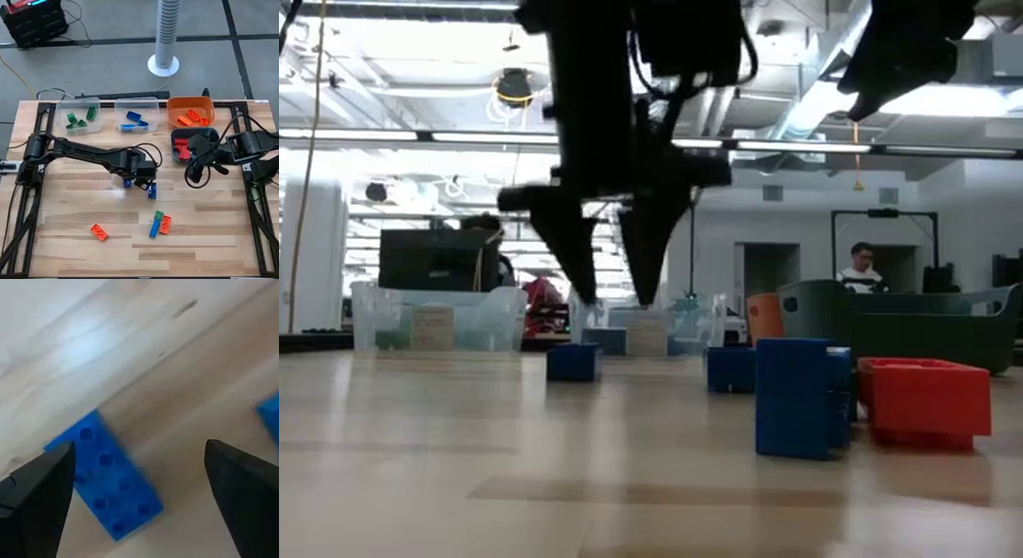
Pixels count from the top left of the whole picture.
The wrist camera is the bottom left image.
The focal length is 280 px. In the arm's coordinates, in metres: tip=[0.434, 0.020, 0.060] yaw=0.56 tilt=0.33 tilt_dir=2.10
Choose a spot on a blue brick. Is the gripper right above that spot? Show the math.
Blue brick: at (107, 475)
Going straight down, the gripper lands at: (130, 437)
Offset right in the image ~ -0.013 m
Offset up in the image ~ -0.019 m
Image right, in the arm's axes = (cos(yaw), sin(yaw)) = (cos(0.56), sin(0.56)) = (0.847, 0.531)
Image up, in the arm's axes = (-sin(yaw), cos(yaw)) = (-0.531, 0.847)
Move = offset right * image right + offset up * image up = -0.013 * (0.847, 0.531) + (-0.019) * (-0.531, 0.847) = (-0.001, -0.023) m
New position = tip + move = (0.434, 0.020) + (-0.001, -0.023) = (0.433, -0.003) m
Length of the move = sqrt((-0.001)**2 + (-0.023)**2) = 0.023 m
Lined up (within 0.02 m)? 0.023 >= 0.02, so no
